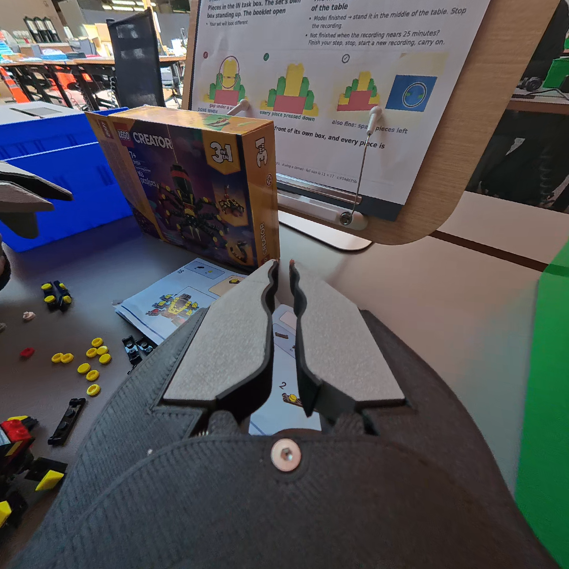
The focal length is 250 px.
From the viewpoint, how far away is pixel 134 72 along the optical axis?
4.094 ft

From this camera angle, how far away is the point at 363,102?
0.708 ft

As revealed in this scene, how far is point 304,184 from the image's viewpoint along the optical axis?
0.253 metres

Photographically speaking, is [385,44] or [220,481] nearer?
[220,481]

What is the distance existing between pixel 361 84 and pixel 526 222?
315 millimetres

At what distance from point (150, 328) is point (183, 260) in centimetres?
11.4

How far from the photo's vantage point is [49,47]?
12.573ft

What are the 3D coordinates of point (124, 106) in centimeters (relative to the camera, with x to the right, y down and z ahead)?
(-90.3, -100.9, 140.2)

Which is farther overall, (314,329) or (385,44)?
(385,44)

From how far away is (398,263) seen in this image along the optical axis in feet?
0.944

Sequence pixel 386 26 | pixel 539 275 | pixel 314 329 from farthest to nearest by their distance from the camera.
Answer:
pixel 539 275
pixel 386 26
pixel 314 329

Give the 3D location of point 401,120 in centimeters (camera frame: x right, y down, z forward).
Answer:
(9.7, -13.6, 20.4)

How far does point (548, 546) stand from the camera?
10.0 centimetres

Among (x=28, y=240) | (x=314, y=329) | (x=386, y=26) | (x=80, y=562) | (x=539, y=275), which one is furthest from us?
(x=28, y=240)

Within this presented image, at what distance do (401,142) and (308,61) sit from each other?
120mm

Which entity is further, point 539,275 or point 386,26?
point 539,275

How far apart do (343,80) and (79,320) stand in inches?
13.00

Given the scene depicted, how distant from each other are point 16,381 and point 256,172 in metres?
0.252

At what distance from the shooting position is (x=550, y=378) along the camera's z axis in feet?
0.508

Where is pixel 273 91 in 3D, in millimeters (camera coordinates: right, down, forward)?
(-11, -199, 255)

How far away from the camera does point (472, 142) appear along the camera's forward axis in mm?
186

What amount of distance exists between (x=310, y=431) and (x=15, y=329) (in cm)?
28.1

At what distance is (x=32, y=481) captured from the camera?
5.85 inches
